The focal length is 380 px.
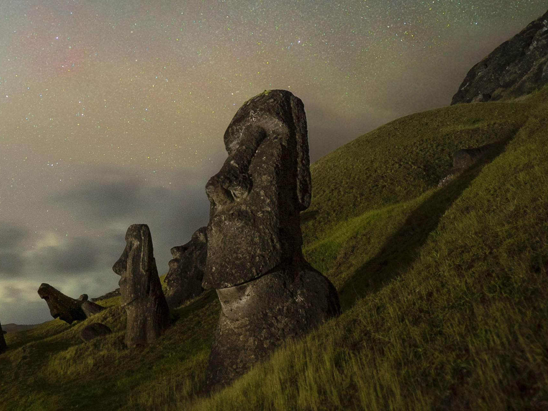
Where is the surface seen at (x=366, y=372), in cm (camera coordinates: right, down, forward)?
(95, 175, 409)

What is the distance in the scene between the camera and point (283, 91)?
9.07 metres

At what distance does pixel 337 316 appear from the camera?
7.36 m

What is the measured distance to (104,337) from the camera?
48.6ft

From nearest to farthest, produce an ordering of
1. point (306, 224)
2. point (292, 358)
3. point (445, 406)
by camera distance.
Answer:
point (445, 406)
point (292, 358)
point (306, 224)

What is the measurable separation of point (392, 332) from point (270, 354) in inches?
107

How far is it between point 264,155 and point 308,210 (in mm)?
24670

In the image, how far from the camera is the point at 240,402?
15.6 ft

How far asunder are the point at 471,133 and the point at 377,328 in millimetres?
39709

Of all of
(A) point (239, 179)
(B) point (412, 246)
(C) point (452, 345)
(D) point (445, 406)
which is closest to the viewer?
(D) point (445, 406)

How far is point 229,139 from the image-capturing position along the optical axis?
9318 millimetres

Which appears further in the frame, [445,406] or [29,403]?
[29,403]

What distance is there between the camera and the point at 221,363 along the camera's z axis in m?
7.21

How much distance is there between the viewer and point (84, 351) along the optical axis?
13294 mm

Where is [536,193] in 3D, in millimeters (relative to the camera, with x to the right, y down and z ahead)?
(4620, -225, 7336)

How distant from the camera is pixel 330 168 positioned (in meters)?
44.3

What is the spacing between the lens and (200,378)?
829 cm

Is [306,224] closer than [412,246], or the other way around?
[412,246]

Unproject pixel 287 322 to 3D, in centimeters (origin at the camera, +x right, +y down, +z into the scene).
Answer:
(22, 220, 718)

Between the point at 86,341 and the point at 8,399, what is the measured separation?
16.1 feet

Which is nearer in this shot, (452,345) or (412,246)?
(452,345)

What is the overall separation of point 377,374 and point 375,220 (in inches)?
709

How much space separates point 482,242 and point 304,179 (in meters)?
3.48
